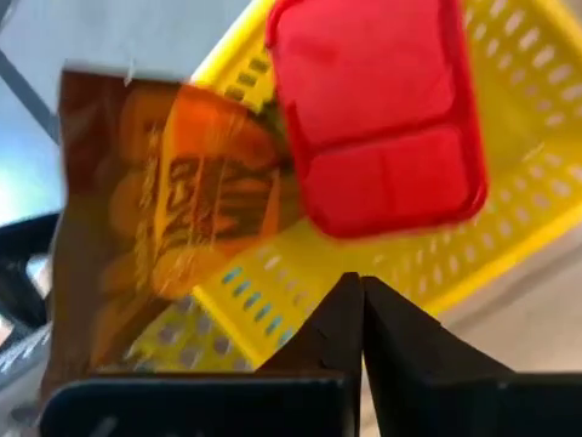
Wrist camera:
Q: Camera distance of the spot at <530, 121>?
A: The camera is 14.8 centimetres from the spot at <530, 121>.
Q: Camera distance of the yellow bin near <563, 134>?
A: The camera is 13.7 centimetres from the yellow bin near <563, 134>.
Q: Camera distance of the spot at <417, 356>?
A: The camera is 6.2 centimetres from the spot at <417, 356>.
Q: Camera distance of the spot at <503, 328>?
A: The camera is 17.3 centimetres from the spot at <503, 328>.
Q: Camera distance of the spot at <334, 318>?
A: The camera is 7.7 centimetres from the spot at <334, 318>.
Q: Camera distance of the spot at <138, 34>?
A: The camera is 114.2 centimetres from the spot at <138, 34>.
